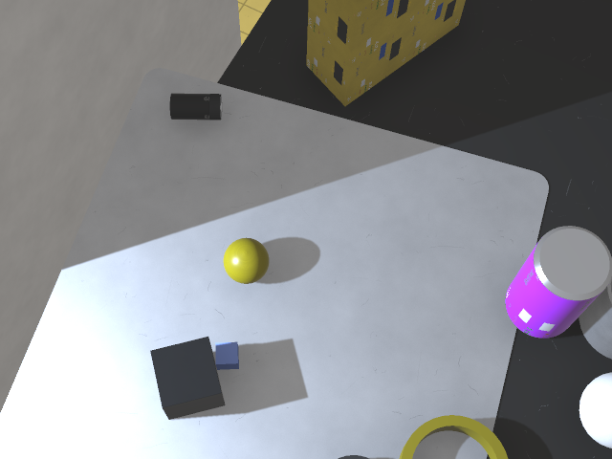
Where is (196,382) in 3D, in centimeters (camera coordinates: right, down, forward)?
(-9.4, 13.0, 83.4)

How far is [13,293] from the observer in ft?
4.370

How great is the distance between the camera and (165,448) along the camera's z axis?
864 millimetres

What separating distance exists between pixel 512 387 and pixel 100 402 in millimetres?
373

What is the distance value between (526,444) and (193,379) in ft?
0.992

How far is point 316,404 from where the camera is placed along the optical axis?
2.891 feet

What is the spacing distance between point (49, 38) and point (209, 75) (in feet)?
1.897

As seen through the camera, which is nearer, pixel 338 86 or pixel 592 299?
pixel 592 299

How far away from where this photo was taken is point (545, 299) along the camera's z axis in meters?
0.820

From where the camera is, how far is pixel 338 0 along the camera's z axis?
2.807 ft

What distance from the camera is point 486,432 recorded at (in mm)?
850

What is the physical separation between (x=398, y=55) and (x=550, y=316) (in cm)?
31.2

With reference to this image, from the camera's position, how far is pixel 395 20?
914mm

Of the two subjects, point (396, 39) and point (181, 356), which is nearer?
point (181, 356)

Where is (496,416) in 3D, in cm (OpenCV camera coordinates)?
(17.2, 16.9, 88.1)

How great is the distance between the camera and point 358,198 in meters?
0.958

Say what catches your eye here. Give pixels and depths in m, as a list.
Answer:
- battery [196, 106]: 0.966 m
- can [558, 281]: 0.800 m
